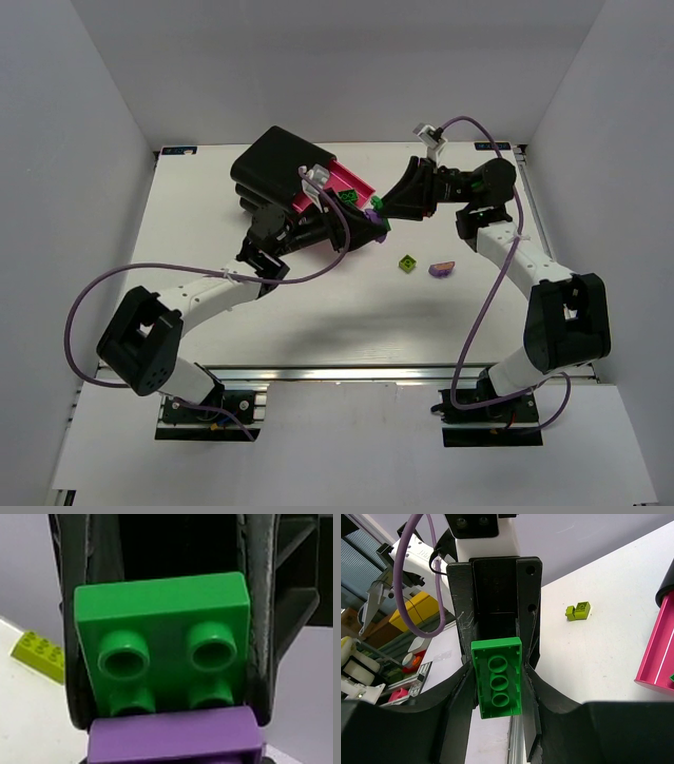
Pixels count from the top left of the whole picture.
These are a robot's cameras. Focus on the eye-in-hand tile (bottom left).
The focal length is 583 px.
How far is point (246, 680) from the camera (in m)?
0.118
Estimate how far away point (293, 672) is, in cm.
72.6
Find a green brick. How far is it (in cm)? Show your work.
Pixel: (163, 646)
Opposite edges: (83, 652), (248, 637)
Size in the image = sqrt((248 - 83)**2 + (652 - 637)**2) = 166 px
True size ~ 3.1 cm
Distance from the camera = focal length * true size / size in the image = 583 * 3.1 / 166 = 10.9 cm
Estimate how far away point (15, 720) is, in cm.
56.3
